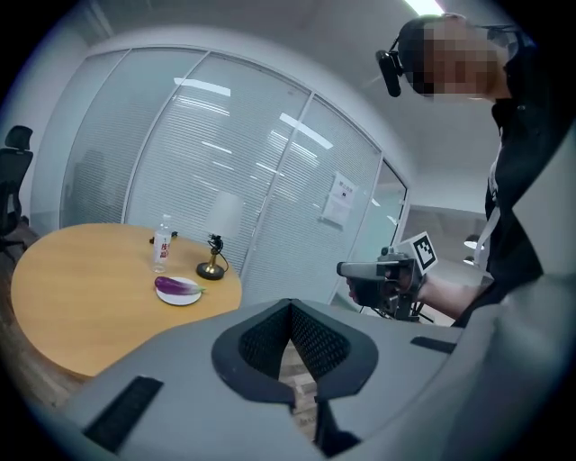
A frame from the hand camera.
Depth check: which is nearer the camera, the point at [400, 296] or the eggplant? Reply in plain English.
Answer:
That would be the point at [400, 296].
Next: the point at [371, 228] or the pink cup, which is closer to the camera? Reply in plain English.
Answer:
I don't see the pink cup anywhere in the frame.
